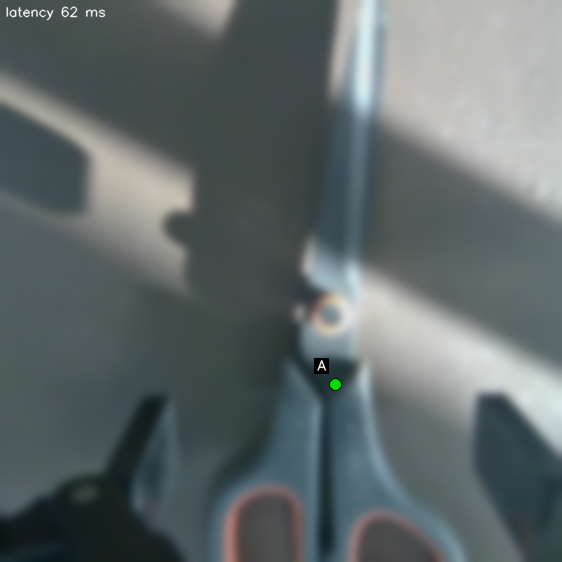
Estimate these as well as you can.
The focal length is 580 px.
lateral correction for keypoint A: right by 0.3 cm
